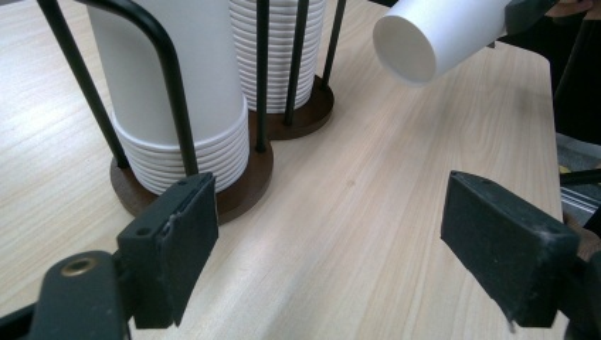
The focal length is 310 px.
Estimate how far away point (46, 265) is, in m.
0.162
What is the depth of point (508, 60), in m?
0.417
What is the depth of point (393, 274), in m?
0.184
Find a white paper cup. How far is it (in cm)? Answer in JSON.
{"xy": [431, 33], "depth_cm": 18.2}
